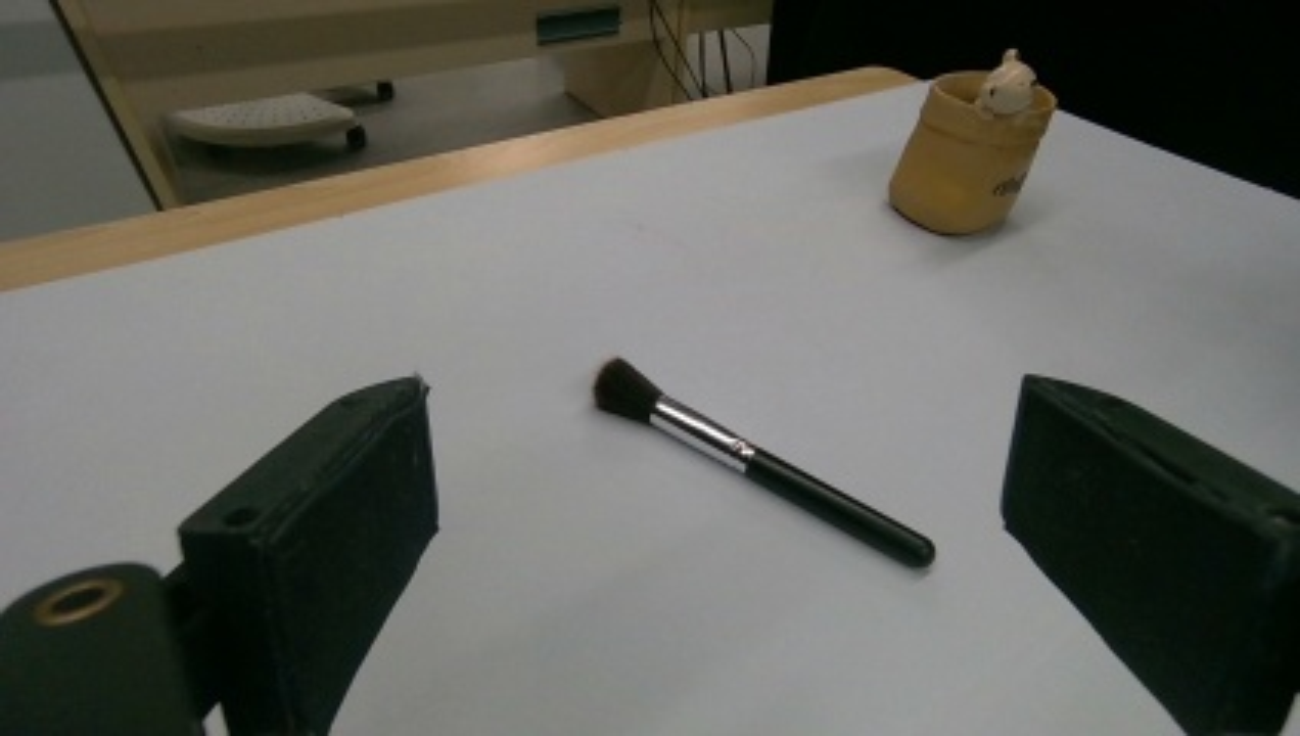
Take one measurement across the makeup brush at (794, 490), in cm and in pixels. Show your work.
Real span ≈ 14.4 cm
Endpoints: (600, 377), (922, 566)
Span in the image = √((922 − 600)² + (566 − 377)²) = 373 px
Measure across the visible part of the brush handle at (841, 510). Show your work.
Real span ≈ 7.3 cm
Endpoints: (750, 460), (930, 559)
Span in the image = √((930 − 750)² + (559 − 460)²) = 205 px
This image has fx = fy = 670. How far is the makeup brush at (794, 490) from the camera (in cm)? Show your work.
Distance from the camera = focal length × real span ÷ span in the image = 670 × 14.4 ÷ 373 = 25.9 cm
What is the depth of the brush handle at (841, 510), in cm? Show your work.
Distance from the camera = focal length × real span ÷ span in the image = 670 × 7.3 ÷ 205 = 23.9 cm
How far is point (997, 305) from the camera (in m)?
0.366
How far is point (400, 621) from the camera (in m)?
0.216
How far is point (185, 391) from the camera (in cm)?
28.7
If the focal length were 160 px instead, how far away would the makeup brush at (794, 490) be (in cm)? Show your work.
Distance from the camera = focal length × real span ÷ span in the image = 160 × 14.4 ÷ 373 = 6.2 cm
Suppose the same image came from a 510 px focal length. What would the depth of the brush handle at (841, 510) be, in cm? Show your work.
Distance from the camera = focal length × real span ÷ span in the image = 510 × 7.3 ÷ 205 = 18.2 cm
